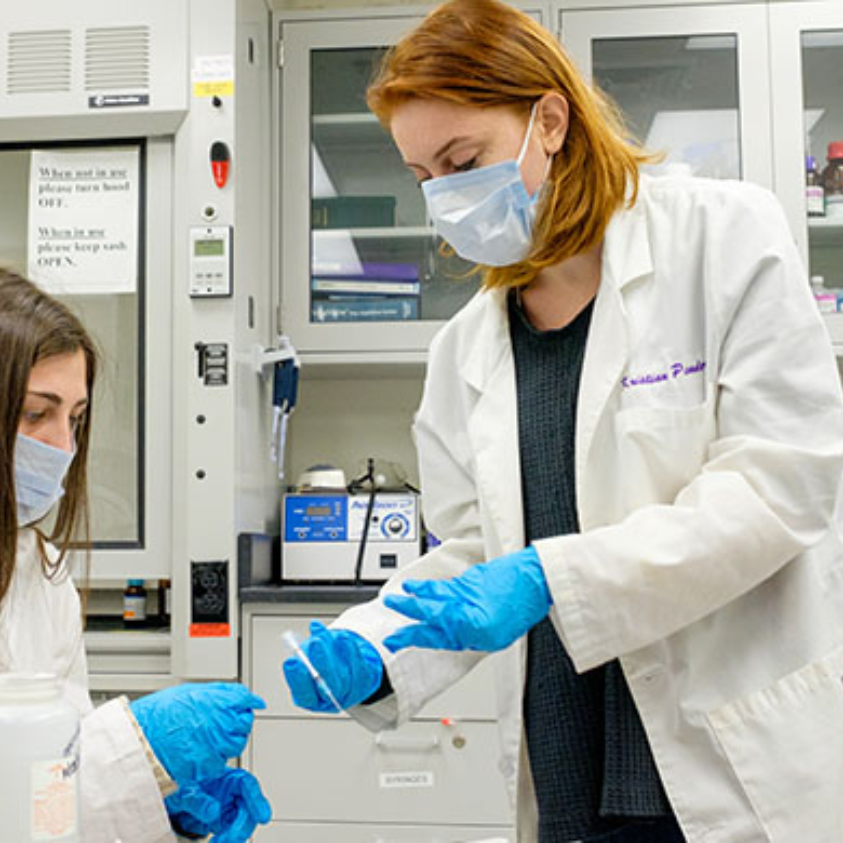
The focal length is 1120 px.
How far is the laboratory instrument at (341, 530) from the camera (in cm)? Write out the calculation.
Edges: (280, 537), (423, 537)
Actual size ≈ 29.8 cm
Size in the image = 423 - 280 = 143 px
Depth = focal length · actual size / size in the image = 1120 · 29.8 / 143 = 233.4 cm
